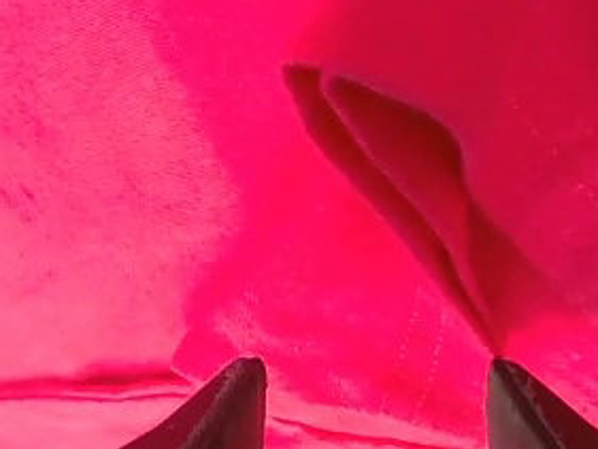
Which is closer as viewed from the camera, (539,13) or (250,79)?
(539,13)

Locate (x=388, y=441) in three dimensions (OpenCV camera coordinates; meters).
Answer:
(0.021, 0.051, 0.191)

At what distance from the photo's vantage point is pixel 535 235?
0.127m

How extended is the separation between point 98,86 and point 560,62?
97mm

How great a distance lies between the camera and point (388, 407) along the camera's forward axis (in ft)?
0.562

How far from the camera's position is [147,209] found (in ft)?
0.611

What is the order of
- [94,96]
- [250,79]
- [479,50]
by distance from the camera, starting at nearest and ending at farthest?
[479,50] < [250,79] < [94,96]

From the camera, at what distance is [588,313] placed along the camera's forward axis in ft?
0.454

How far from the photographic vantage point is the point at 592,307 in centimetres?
13.6

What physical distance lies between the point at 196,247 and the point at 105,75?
0.135 ft

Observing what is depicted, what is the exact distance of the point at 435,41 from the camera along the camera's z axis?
0.102 meters

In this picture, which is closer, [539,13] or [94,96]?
[539,13]

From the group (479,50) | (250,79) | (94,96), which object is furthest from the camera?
(94,96)

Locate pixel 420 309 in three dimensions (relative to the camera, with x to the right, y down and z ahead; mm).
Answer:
(24, 17, 162)

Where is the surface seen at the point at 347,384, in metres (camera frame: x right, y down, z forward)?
(0.010, 0.033, 0.173)

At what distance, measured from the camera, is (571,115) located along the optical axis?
0.113 m

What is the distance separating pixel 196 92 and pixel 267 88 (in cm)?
1.6

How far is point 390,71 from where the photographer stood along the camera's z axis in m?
0.099

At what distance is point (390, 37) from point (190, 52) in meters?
0.065

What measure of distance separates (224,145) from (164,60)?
0.063ft

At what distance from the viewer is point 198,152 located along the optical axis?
0.169 meters

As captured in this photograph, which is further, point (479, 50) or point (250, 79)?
point (250, 79)

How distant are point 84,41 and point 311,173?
5.1 centimetres
